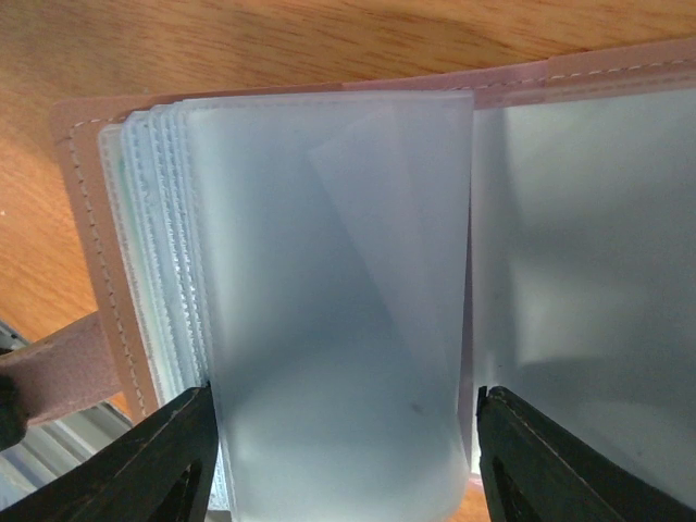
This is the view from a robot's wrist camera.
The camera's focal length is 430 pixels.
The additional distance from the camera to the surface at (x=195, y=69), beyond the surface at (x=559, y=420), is 2.2 cm.
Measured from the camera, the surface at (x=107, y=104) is 7.9 cm away.
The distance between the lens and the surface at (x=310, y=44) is 10.5 cm.
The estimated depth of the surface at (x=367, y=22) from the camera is 9.7 cm.
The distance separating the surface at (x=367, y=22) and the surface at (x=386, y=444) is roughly 9.4 cm.
